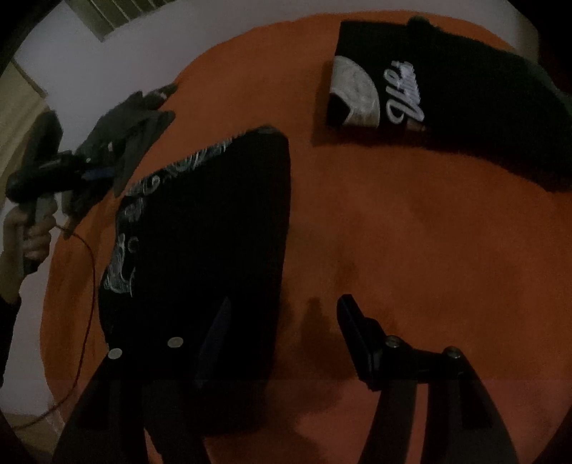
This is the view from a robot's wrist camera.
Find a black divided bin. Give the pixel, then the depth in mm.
not found
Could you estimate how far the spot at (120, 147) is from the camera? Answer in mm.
around 415 millimetres
